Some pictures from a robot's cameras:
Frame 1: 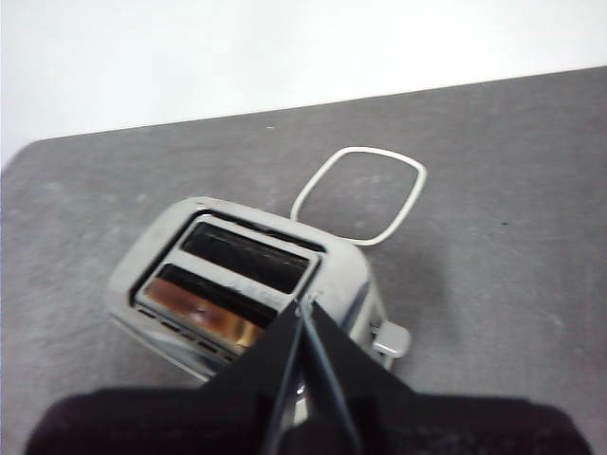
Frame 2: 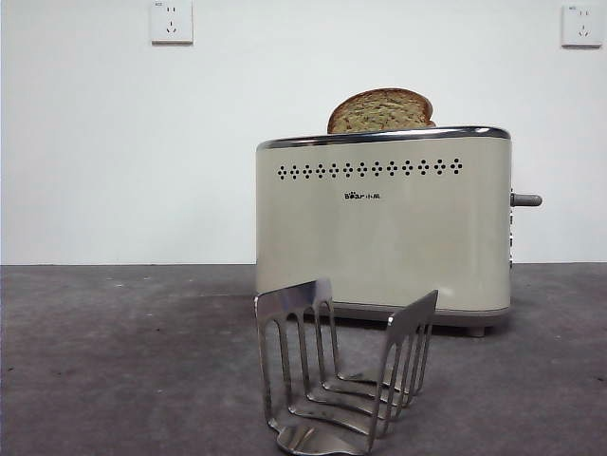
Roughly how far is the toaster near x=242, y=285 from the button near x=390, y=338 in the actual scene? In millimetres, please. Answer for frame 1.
136
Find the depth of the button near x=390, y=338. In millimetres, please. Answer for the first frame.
367
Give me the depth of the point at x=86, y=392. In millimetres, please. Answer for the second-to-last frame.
566
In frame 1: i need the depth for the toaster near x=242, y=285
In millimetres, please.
373
